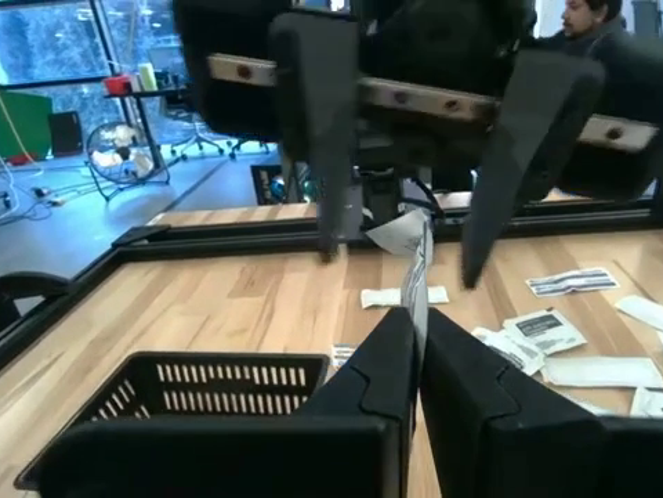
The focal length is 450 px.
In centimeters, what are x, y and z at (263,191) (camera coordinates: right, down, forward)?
(-39.6, -33.9, 270.0)

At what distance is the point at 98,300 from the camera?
0.552m

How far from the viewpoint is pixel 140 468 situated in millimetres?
37

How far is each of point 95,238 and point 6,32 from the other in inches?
102.79

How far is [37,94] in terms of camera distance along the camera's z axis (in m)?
4.709

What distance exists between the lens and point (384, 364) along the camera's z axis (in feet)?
0.243

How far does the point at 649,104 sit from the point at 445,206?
49.6 cm

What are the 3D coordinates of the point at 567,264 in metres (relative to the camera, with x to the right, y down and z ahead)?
(0.263, 0.018, 0.475)

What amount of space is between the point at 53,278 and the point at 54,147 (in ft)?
16.988

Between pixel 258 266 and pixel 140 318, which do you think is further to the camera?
pixel 258 266

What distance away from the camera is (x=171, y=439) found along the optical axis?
1.42 inches

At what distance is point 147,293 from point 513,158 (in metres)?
0.499

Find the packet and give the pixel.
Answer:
[410,248]

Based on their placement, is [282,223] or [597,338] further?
[282,223]

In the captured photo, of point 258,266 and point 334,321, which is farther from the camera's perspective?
point 258,266

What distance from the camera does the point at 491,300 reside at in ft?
1.429

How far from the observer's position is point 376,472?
0.036m

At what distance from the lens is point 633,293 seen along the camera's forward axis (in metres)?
0.408
